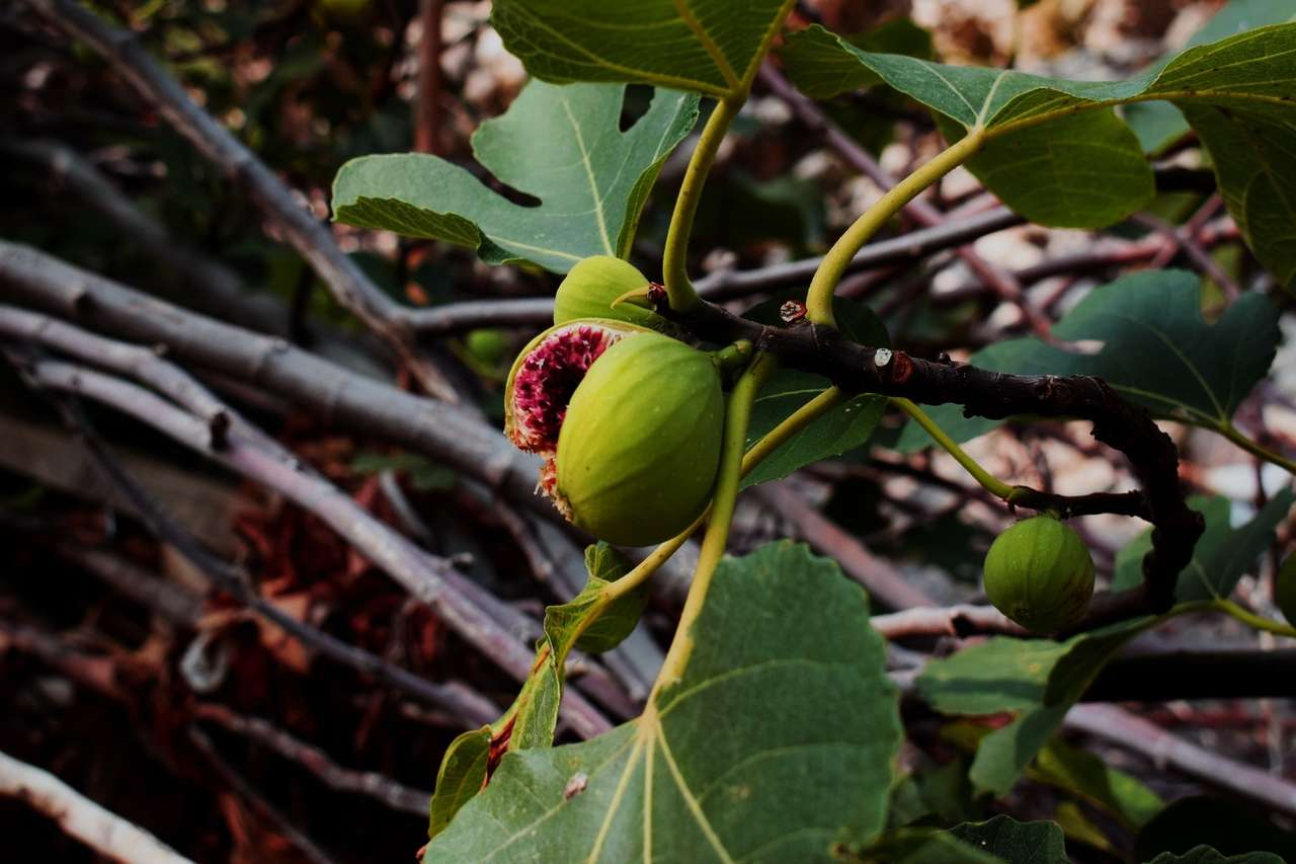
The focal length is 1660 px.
Determine whether the fig near (619,425) is narrower than 1 inch. Answer: nope
will need to grip the fig tree branch near (993,406), how wide is it
Give it in inches. Answer: 0.4 inches
Could you check which is nearer to the camera, the fig tree branch near (993,406) or the large green leaf near (720,740)? Answer: the large green leaf
